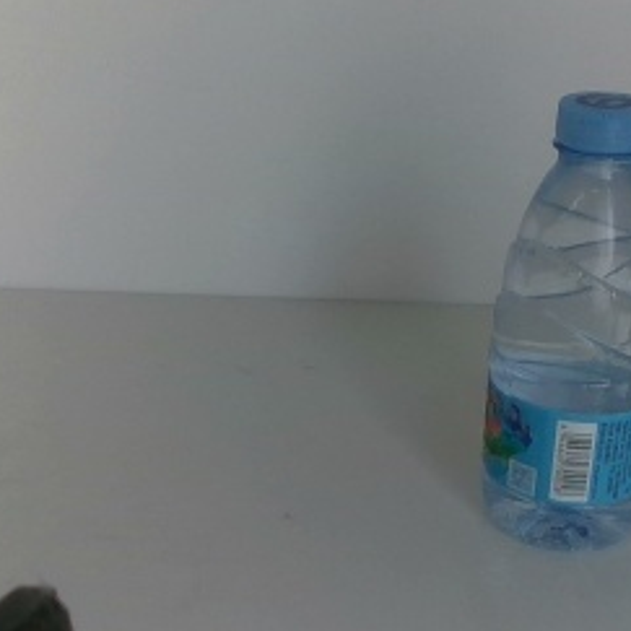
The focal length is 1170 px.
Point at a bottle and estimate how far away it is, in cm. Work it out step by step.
Position in the image: (580, 318)
Endpoints: (555, 546), (611, 95)
Size in the image = sqrt((611 - 555)^2 + (546 - 95)^2) = 454 px
Real size: about 16.6 cm
Depth = focal length * real size / size in the image = 1170 * 16.6 / 454 = 42.8 cm
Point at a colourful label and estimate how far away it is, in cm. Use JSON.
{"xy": [569, 458], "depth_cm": 42.5}
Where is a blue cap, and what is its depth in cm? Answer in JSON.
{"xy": [603, 120], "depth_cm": 38.4}
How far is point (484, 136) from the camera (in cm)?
62.1
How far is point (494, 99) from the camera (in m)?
0.612
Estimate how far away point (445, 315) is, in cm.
66.2
